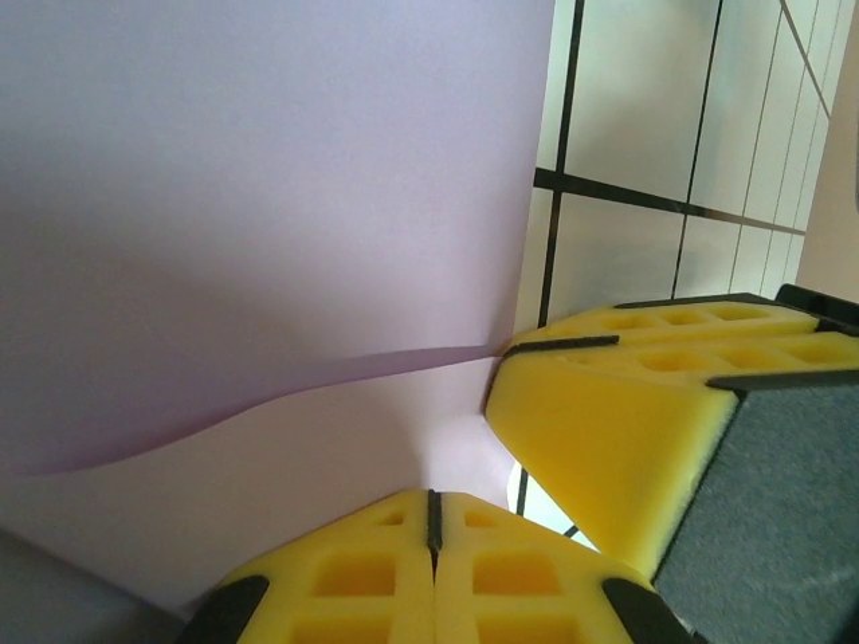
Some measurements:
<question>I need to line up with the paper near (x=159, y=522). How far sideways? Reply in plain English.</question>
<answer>I need to move sideways to line up with the paper near (x=159, y=522), and the move is 3.2 centimetres left.</answer>
